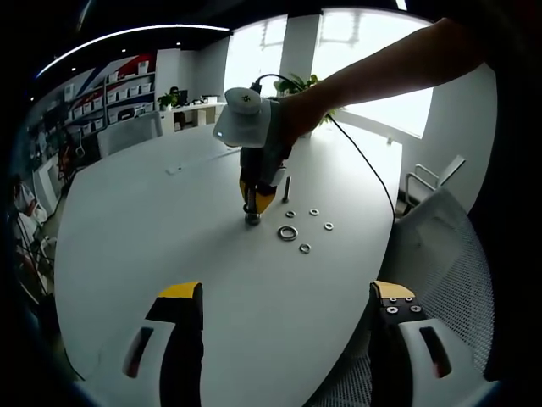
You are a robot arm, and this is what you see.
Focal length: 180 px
Query: I want to know how far point (179, 98) is from the camera.
A) 247.1 centimeters
B) 530.3 centimeters
Result: A
Query: Is point (309, 86) nearer the camera than point (225, 357), or is it the reverse?
A) point (309, 86)
B) point (225, 357)
Result: B
Query: Depth to point (282, 248), please.
A) 14.5 centimeters
B) 7.3 centimeters
C) 3.7 centimeters
D) 28.7 centimeters
Result: D
Query: Can you estimate how far point (405, 162) is from point (225, 357)?
A) 252.4 centimeters
B) 371.0 centimeters
C) 171.7 centimeters
Result: A
Query: Need depth of point (405, 162) from the camera.
A) 105.0 centimeters
B) 335.2 centimeters
C) 58.8 centimeters
D) 187.6 centimeters
Result: D
Query: Next: point (152, 281) or point (172, 178), which is closer to the camera?
A) point (152, 281)
B) point (172, 178)
Result: A
Query: If you measured straight from point (179, 98) to point (309, 86) with a ruler, what would you get?
A) 542.2 centimeters
B) 977.3 centimeters
C) 300.9 centimeters
D) 166.9 centimeters
Result: C
